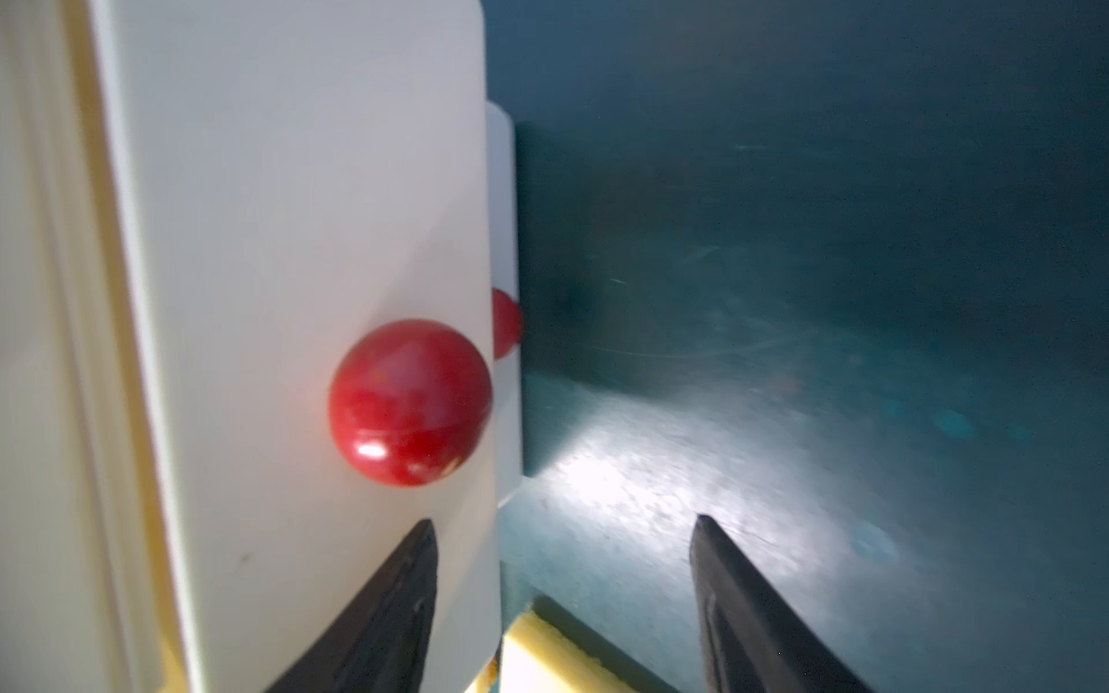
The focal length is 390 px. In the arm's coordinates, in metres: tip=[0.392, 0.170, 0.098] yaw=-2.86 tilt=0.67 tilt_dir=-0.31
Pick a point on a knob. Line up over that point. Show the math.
Knob: pixel (410, 401)
Going straight down, the gripper lands at: (667, 434)
Offset right in the picture ≈ -0.030 m
Offset up in the picture ≈ 0.035 m
Picture right, in the arm's axes = (cos(yaw), sin(yaw)) = (cos(-2.86), sin(-2.86)) = (-0.961, -0.278)
Picture up, in the arm's axes = (-sin(yaw), cos(yaw)) = (0.278, -0.961)
Move = offset right · picture right + offset up · picture up = -0.030 · (-0.961, -0.278) + 0.035 · (0.278, -0.961) = (0.039, -0.025) m
New position = tip + move = (0.392, 0.170) + (0.039, -0.025) = (0.431, 0.145) m
Length of the move = √(0.039² + (-0.025)²) = 0.046 m
Lined up before moving (within 0.02 m)? 0.046 ≥ 0.02, so no
